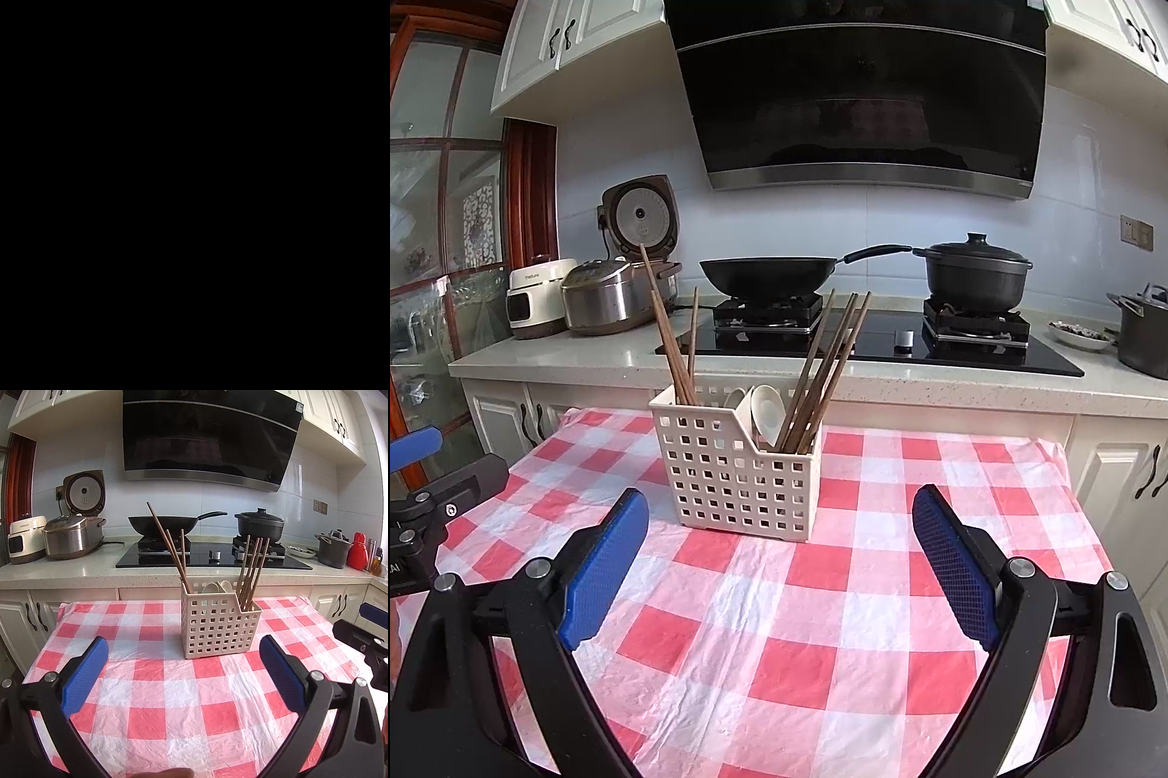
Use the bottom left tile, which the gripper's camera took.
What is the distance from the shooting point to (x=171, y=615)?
49.3 centimetres

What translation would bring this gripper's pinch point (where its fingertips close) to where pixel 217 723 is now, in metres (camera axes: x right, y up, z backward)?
(0.045, -0.169, -0.084)

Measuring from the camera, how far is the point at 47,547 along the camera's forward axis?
1.998ft

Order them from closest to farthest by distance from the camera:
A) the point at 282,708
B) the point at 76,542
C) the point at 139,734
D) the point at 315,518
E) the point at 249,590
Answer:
the point at 139,734 → the point at 282,708 → the point at 249,590 → the point at 76,542 → the point at 315,518

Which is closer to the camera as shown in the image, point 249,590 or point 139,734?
point 139,734

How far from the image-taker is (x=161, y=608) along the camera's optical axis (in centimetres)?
52.4

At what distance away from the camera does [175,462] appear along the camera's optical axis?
0.788 m

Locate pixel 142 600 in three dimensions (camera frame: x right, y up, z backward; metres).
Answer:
(-0.159, -0.050, -0.559)

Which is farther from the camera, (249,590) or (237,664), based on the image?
(249,590)

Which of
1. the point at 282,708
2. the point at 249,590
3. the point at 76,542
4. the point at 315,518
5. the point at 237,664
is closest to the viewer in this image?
the point at 282,708

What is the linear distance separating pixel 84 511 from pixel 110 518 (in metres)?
0.172

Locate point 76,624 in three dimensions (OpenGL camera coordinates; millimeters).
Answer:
(-312, -107, -411)

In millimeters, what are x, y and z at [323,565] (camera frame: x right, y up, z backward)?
(700, 103, -811)

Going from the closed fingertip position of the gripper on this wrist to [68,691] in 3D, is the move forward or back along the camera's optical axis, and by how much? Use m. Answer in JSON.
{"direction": "back", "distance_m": 0.073}

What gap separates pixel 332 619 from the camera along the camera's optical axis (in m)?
0.782

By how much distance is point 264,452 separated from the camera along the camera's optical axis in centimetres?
75.3

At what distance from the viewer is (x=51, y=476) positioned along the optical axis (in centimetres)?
76.5

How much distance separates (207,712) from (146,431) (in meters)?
1.023

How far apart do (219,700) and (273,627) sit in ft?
0.896

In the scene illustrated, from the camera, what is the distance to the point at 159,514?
1002 mm

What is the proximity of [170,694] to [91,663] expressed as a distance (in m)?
0.227

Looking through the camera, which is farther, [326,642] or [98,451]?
[98,451]

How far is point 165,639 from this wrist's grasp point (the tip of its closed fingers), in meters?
0.289

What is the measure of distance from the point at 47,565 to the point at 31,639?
342 millimetres

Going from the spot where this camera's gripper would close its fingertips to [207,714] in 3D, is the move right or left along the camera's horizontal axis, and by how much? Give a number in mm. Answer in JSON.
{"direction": "right", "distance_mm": 31}

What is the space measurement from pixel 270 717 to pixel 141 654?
27.2cm

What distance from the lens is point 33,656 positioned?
588mm
